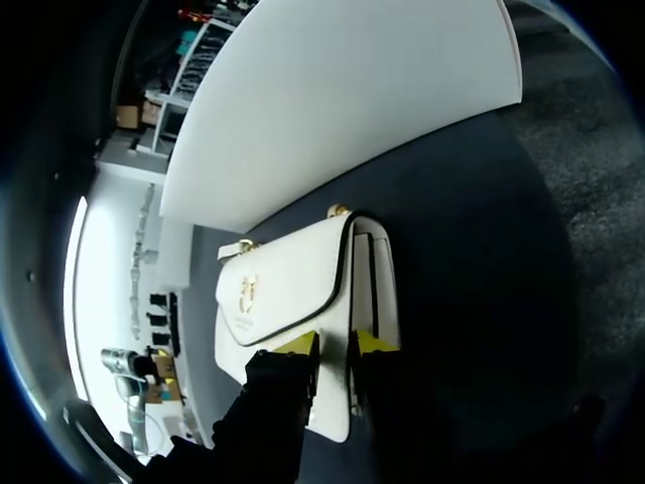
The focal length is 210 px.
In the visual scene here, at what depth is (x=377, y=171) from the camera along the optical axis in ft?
0.535

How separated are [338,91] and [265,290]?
0.141m

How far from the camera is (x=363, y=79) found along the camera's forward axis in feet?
0.320

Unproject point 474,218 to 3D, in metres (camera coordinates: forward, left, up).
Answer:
(0.108, -0.085, 0.019)

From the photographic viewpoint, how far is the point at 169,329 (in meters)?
1.577

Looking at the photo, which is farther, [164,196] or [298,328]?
[164,196]

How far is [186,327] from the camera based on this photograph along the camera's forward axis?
2.315 ft

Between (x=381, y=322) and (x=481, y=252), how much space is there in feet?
0.243

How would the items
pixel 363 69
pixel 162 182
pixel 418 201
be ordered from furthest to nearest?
pixel 162 182
pixel 418 201
pixel 363 69

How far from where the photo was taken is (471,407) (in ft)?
0.276

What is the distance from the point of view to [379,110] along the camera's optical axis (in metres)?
0.122

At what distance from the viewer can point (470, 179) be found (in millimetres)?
111

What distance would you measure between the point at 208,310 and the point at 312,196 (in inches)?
16.62

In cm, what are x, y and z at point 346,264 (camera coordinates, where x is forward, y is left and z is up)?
(10.4, -0.6, -0.7)

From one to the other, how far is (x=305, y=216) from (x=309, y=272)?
0.113 m

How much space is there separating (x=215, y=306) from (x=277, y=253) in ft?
1.191

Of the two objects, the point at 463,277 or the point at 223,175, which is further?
the point at 223,175

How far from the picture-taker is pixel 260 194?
215 mm

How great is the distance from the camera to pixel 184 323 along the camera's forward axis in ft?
2.474

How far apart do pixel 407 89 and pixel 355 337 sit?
0.490 ft

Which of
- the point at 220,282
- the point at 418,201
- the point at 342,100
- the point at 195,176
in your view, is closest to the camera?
the point at 342,100

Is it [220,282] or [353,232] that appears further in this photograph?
[220,282]

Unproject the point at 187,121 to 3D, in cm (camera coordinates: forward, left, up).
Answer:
(10.6, 10.5, 9.3)
